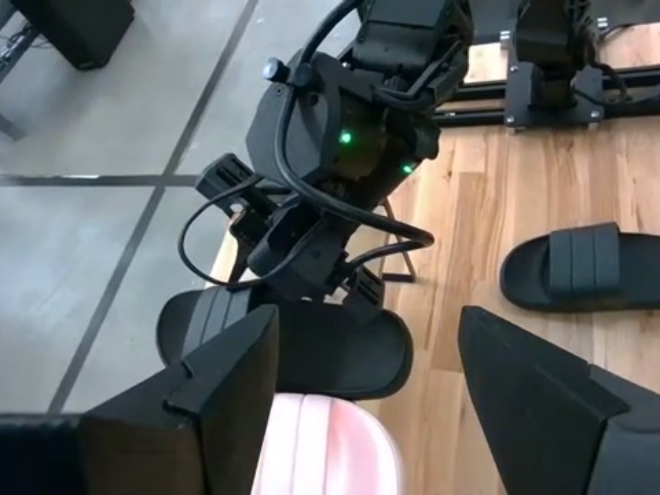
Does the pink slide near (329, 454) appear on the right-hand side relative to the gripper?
no
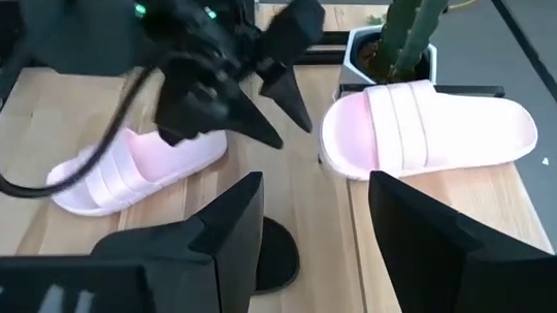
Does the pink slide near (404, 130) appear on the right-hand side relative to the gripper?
yes
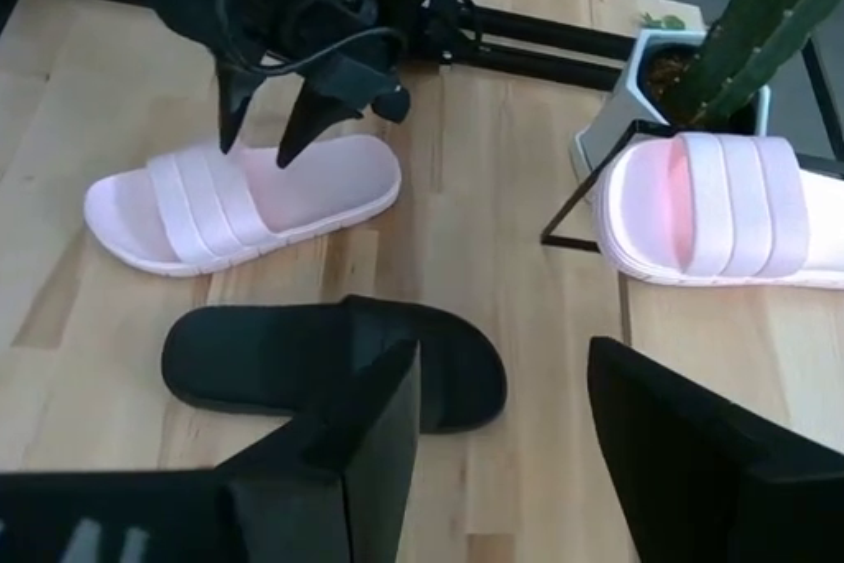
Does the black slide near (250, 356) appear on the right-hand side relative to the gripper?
no
